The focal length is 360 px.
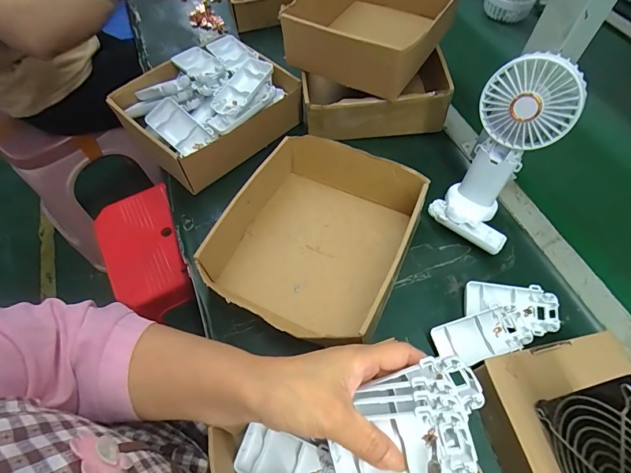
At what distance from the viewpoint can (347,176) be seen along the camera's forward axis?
480mm

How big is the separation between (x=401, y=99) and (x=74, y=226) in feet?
3.43

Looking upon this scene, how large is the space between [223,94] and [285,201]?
162 millimetres

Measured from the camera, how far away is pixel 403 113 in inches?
19.32

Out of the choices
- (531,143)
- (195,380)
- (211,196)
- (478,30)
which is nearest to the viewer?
(195,380)

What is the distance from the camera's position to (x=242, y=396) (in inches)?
9.92

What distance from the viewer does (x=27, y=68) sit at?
28.40 inches

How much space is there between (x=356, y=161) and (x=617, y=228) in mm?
374

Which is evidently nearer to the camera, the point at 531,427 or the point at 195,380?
the point at 195,380

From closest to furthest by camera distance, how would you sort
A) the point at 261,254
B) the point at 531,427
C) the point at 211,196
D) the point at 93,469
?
the point at 93,469 < the point at 531,427 < the point at 261,254 < the point at 211,196

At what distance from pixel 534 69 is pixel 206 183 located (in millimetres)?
390

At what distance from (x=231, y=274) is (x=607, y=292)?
42.6cm

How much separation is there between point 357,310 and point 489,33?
0.62 meters

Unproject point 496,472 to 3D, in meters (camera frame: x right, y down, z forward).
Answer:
(0.163, 0.213, 0.327)

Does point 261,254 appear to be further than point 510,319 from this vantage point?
Yes

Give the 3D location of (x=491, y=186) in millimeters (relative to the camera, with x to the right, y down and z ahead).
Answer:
(206, -59, 426)

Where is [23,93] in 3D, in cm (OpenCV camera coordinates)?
(-63.6, -31.2, 79.0)

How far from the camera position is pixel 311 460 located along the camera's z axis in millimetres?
312

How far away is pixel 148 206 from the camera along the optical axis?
821mm

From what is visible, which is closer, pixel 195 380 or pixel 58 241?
pixel 195 380

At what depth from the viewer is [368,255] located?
43.7cm

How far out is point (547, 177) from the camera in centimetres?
49.0

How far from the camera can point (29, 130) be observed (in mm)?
915
